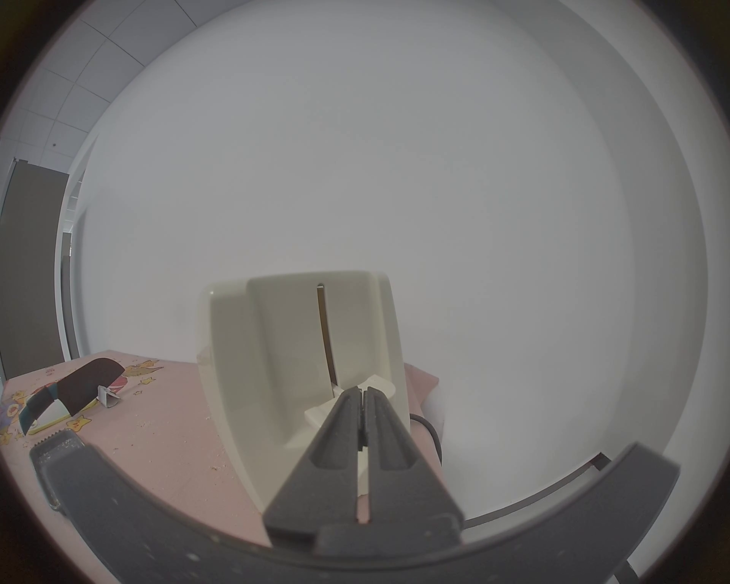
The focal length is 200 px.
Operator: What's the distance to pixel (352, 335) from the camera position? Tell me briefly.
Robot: The depth of pixel (352, 335) is 0.113 m.
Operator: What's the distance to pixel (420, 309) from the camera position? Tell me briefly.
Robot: The depth of pixel (420, 309) is 0.348 m.
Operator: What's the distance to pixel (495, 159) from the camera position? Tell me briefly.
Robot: The depth of pixel (495, 159) is 0.324 m.
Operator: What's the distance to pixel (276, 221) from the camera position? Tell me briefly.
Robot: The depth of pixel (276, 221) is 0.360 m.
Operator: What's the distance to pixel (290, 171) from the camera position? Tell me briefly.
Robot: The depth of pixel (290, 171) is 0.356 m.
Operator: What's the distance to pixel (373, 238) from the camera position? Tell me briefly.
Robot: The depth of pixel (373, 238) is 0.347 m.
